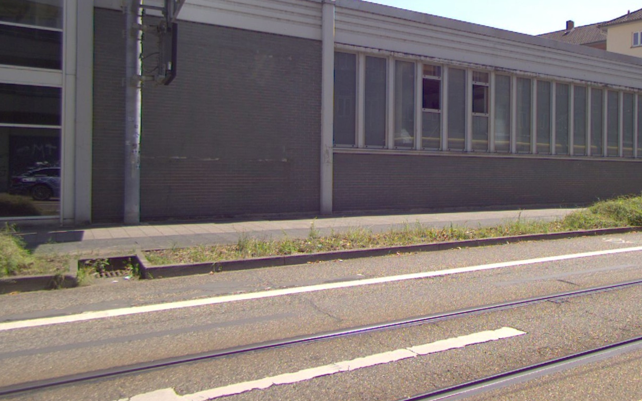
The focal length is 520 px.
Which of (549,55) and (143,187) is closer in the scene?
(143,187)

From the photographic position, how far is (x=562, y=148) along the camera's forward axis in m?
18.7

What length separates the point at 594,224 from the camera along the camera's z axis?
1182cm

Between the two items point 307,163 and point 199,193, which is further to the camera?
point 307,163

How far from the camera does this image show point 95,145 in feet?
39.2

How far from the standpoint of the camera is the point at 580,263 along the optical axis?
773 centimetres

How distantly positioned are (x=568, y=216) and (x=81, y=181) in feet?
37.0

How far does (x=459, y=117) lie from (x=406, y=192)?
310 cm

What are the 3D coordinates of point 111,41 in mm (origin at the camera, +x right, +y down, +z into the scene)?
(-4653, -3437, 11913)

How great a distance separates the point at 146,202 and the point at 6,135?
9.87 feet

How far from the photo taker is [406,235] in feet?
33.3

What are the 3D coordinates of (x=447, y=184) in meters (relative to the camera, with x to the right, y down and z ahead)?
(4.04, -0.49, 16.33)

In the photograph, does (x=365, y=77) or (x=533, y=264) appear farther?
(x=365, y=77)

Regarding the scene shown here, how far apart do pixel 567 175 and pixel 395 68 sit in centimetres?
848

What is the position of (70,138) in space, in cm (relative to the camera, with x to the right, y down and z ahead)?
(-532, -130, 1165)

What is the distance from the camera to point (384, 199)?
15300 mm

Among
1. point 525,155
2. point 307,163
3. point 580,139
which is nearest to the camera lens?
point 307,163

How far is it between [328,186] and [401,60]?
14.7ft

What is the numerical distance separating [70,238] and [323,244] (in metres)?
4.56

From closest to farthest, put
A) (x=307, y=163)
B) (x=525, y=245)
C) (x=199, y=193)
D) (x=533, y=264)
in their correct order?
(x=533, y=264) → (x=525, y=245) → (x=199, y=193) → (x=307, y=163)

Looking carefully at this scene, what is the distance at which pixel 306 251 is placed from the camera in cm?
855

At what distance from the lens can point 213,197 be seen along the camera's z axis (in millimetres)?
13170

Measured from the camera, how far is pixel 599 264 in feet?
24.5
